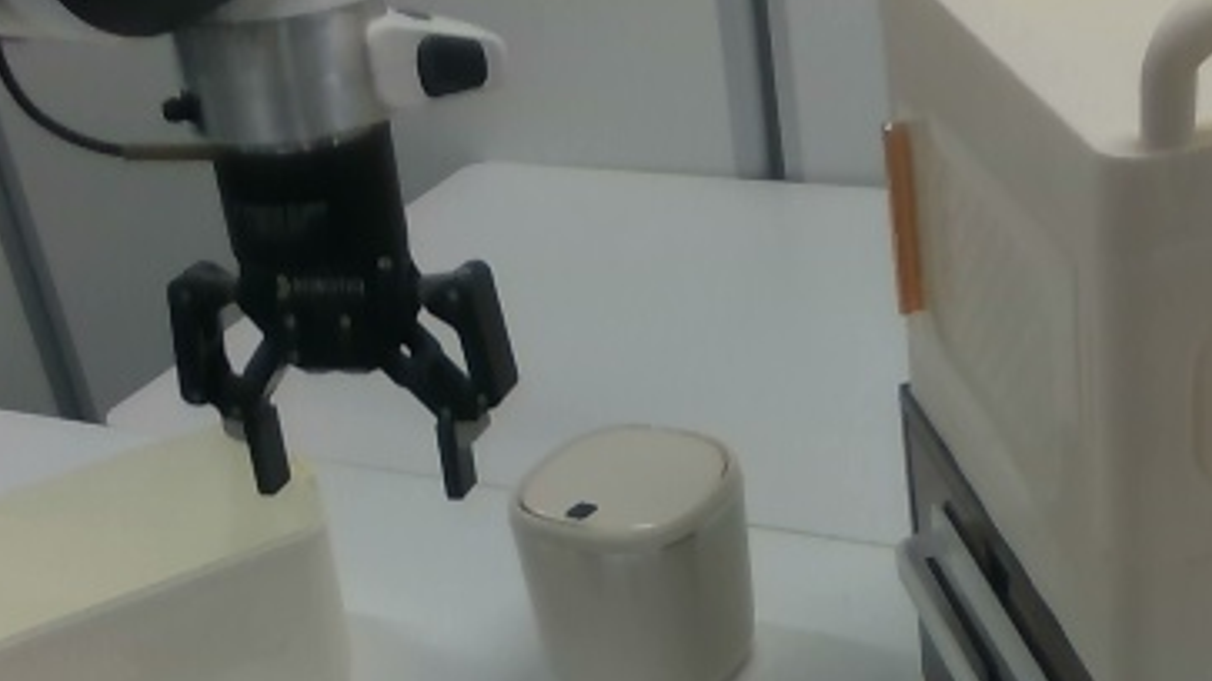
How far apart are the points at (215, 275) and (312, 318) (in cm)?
5.4
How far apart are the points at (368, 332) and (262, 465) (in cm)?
9.5
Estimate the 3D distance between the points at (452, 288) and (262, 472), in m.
0.139
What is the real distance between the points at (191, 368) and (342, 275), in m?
0.091
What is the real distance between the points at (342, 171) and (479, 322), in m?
0.084
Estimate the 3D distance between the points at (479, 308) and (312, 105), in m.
0.111
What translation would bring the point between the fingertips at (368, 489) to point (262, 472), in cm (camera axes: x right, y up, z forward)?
-4.8, 0.7, -0.3
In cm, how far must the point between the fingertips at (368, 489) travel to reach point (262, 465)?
4.9
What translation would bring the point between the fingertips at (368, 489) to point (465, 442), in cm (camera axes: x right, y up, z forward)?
4.8, 1.8, -3.2
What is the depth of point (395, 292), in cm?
86.0
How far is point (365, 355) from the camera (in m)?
0.872
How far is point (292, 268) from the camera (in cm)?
83.7
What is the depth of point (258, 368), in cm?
88.8
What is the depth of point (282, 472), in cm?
93.5
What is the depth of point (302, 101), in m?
0.800
